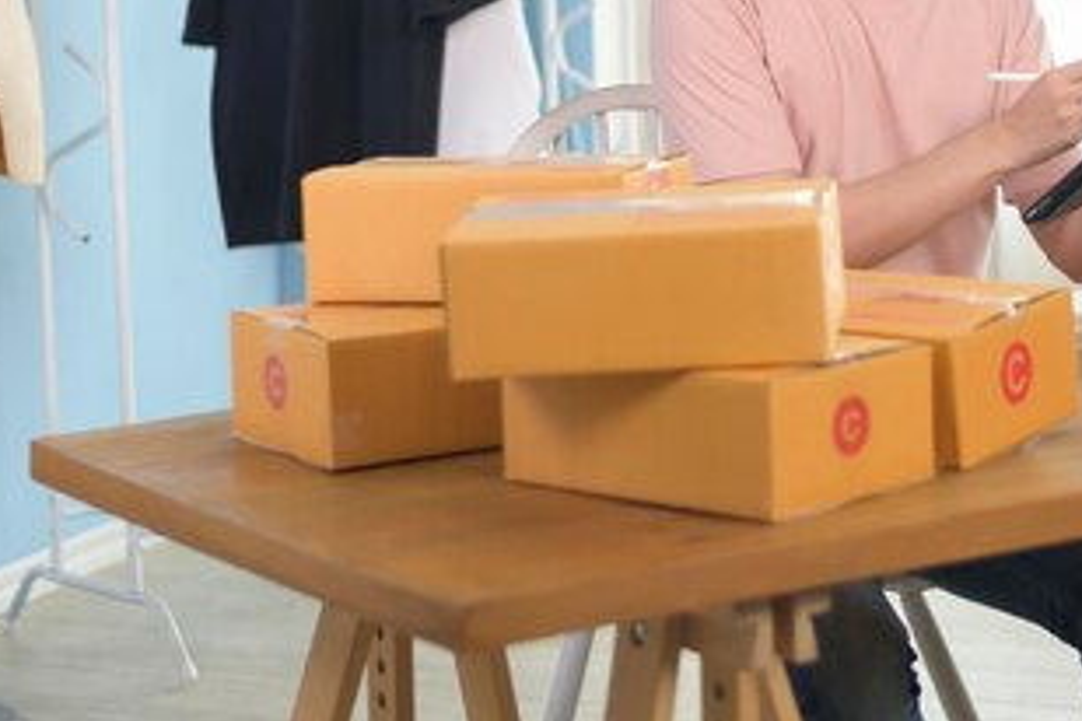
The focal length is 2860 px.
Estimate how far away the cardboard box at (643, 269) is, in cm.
185.8
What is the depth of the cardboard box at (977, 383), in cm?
206.8
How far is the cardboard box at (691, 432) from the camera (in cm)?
189.5
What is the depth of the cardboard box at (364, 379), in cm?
208.2
